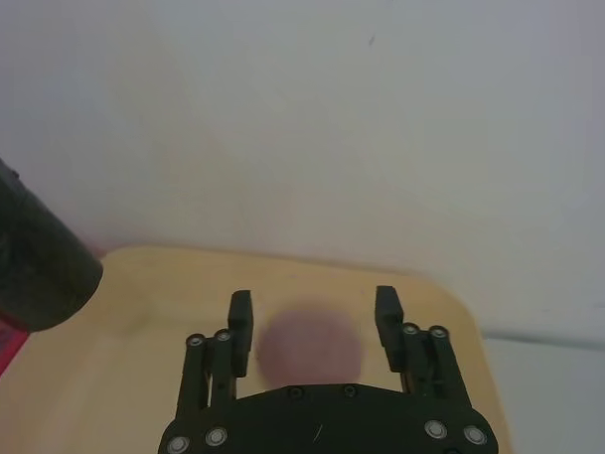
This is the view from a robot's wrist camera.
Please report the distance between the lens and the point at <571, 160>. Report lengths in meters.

around 0.281 m

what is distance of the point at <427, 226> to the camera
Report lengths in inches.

around 13.5 in

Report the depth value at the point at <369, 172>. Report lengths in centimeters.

around 31.5 cm

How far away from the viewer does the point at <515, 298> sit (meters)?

around 0.380 m

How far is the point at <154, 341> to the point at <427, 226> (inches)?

around 11.1 in

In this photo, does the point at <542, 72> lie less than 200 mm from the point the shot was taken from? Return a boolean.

false

